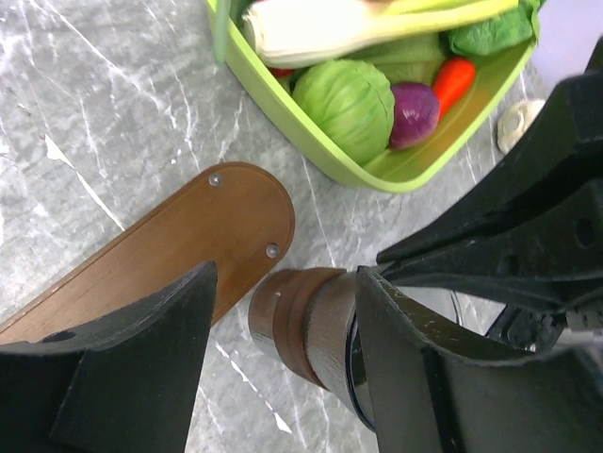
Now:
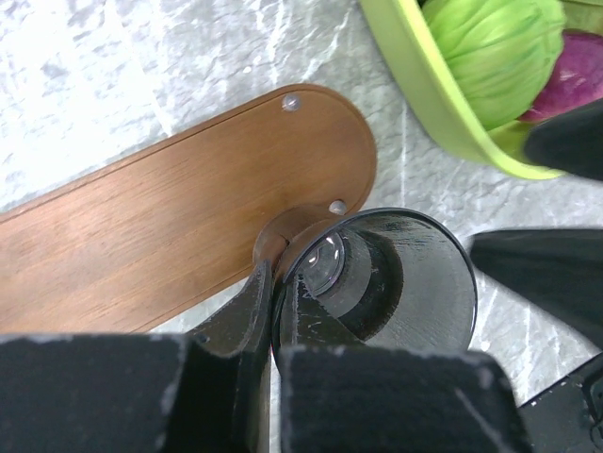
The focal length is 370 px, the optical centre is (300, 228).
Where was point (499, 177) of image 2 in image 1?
[390, 194]
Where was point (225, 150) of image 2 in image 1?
[172, 229]
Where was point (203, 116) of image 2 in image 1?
[147, 206]
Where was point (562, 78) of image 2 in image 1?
[405, 117]
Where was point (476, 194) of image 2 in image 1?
[377, 211]
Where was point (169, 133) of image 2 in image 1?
[121, 227]
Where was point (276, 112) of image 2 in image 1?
[205, 190]
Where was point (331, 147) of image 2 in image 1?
[255, 205]
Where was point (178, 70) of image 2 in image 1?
[117, 175]
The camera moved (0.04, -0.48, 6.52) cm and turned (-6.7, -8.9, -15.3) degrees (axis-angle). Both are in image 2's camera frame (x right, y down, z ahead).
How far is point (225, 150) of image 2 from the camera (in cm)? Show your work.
Match in image 1: (172, 229)
Lens distortion: small
Without the rotation = (172, 229) rotated by (6.7, 8.9, 15.3) degrees = (242, 161)
Disparity in x = 242 − 225 = 17 px
Pixels from centre = 242 − 300 = -58 px
Depth = (focal length × move right − pixels from centre × move ahead) / disparity = (370 × 0.04 − (-58) × 6.52) / 17 = (14.8 − (-378.16)) / 17 = 392.96 / 17 = 23.1 cm
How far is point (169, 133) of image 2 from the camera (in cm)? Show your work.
Match in image 1: (121, 227)
Lens distortion: small
Without the rotation = (121, 227) rotated by (6.7, 8.9, 15.3) degrees = (197, 147)
Disparity in x = 197 − 169 = 28 px
Pixels from centre = 197 − 300 = -103 px
Depth = (focal length × move right − pixels from centre × move ahead) / disparity = (370 × 0.04 − (-103) × 6.52) / 28 = (14.8 − (-671.56)) / 28 = 686.36 / 28 = 24.5 cm
